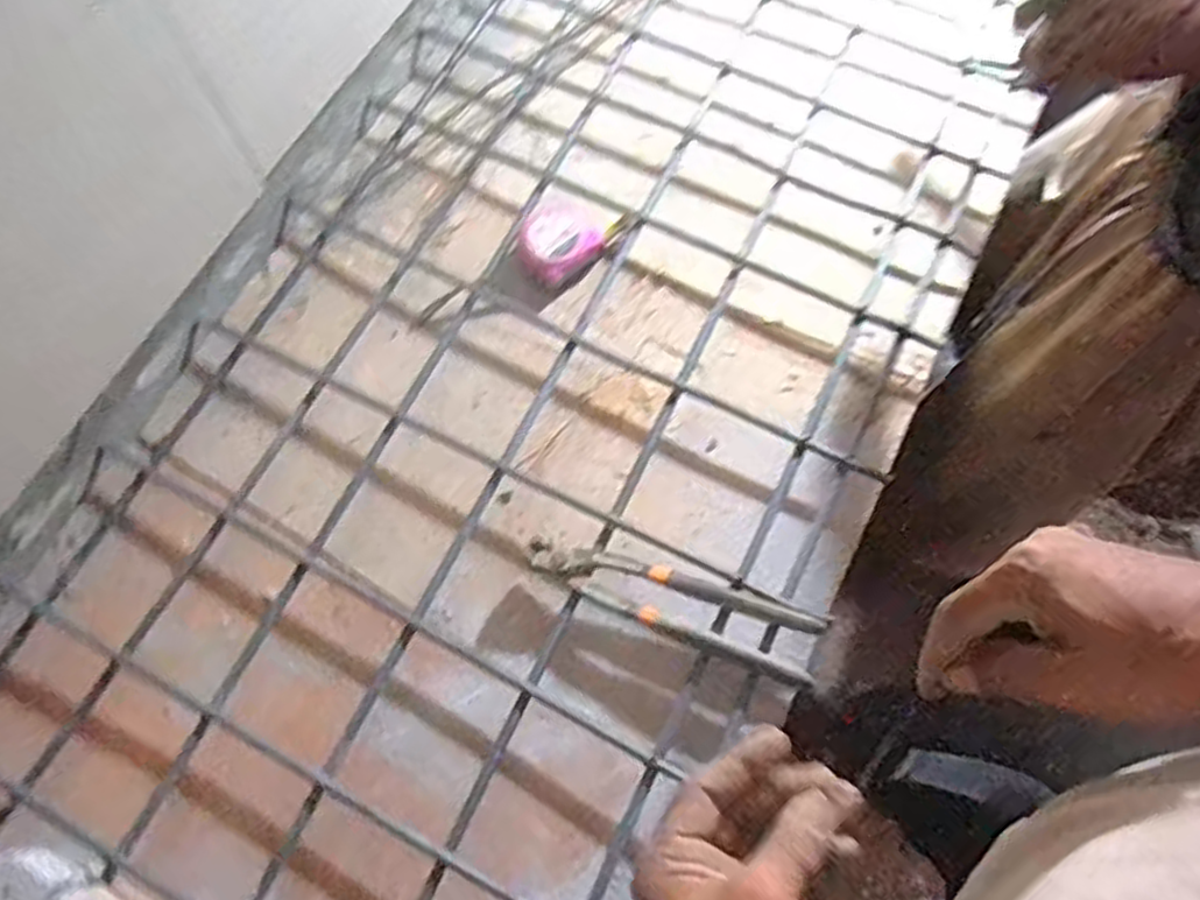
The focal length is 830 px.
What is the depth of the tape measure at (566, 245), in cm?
74.7
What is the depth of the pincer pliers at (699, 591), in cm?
61.1
